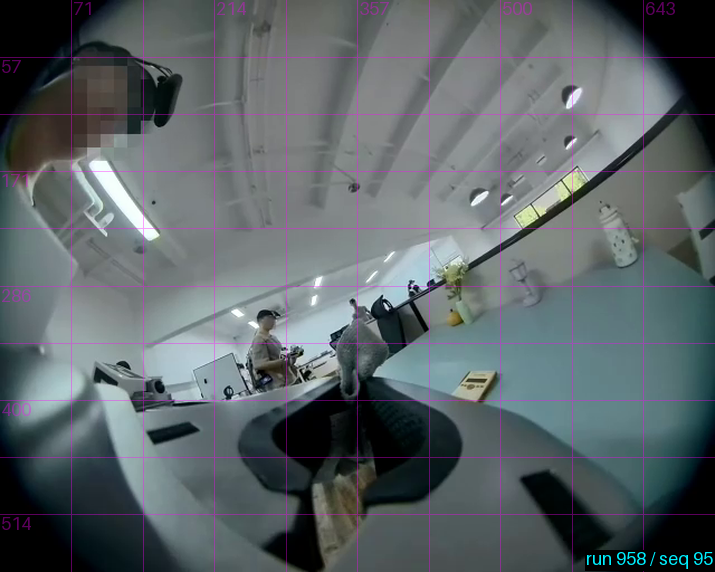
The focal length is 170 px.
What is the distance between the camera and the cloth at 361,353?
0.10 meters
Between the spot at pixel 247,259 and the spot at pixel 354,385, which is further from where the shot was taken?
the spot at pixel 247,259
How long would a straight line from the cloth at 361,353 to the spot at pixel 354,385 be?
0.02 meters
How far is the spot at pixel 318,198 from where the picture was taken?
3.07 meters
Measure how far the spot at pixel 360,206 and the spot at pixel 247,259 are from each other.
2.56 meters
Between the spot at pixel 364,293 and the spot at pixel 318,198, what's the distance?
3.37 meters
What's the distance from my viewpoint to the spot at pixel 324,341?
5.24 meters
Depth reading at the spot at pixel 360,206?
3.56 meters
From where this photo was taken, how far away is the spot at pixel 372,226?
3.47 meters
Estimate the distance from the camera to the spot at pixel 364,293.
5.67 meters
